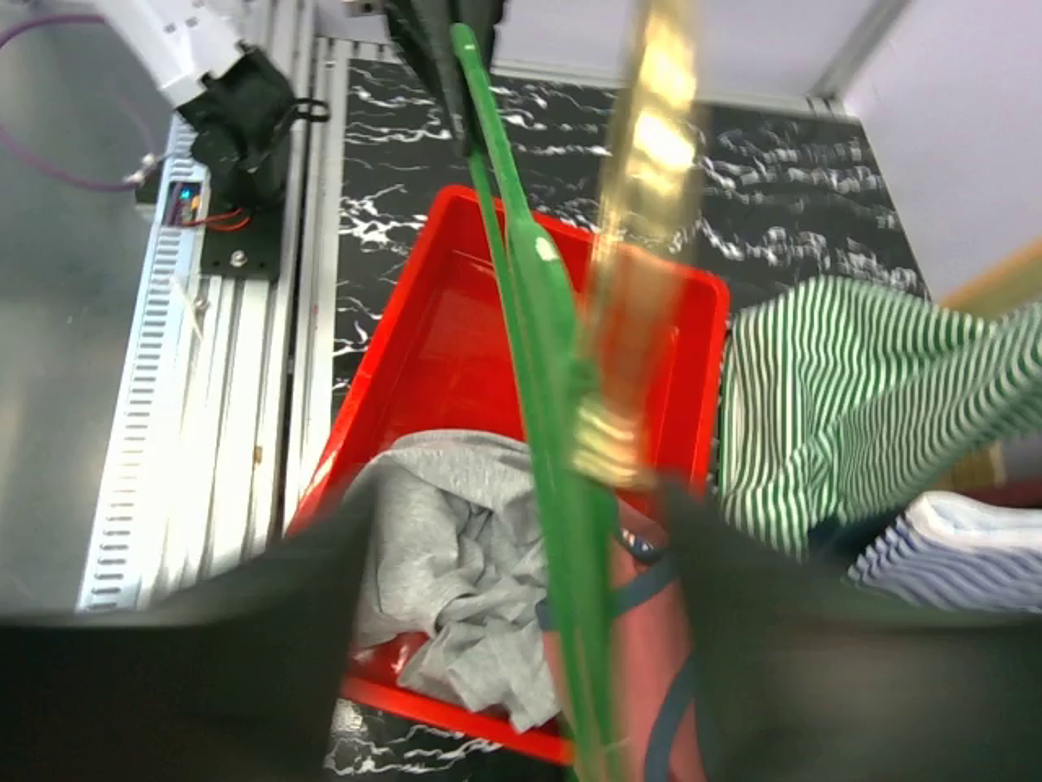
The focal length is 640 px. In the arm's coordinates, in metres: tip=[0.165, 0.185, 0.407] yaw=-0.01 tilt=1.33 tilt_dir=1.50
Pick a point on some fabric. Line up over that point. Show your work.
Fabric: pixel (458, 557)
Spot straight below the gripper: (415, 632)
Error right in the image ~ 0.028 m
Error up in the image ~ 0.053 m
Image right, in the arm's axes = (cos(yaw), sin(yaw)) = (cos(-0.01), sin(-0.01)) = (1.000, -0.010)
Image up, in the arm's axes = (-sin(yaw), cos(yaw)) = (0.010, 1.000)
Move = error right * image right + error up * image up = 0.028 * (1.000, -0.010) + 0.053 * (0.010, 1.000) = (0.029, 0.053) m
Goal = tip + move = (0.165, 0.185) + (0.029, 0.053) = (0.194, 0.238) m
Distance to move = sqrt(0.029**2 + 0.053**2) = 0.060 m
Lined up before the move (within 0.02 m)? 0.060 >= 0.02, so no
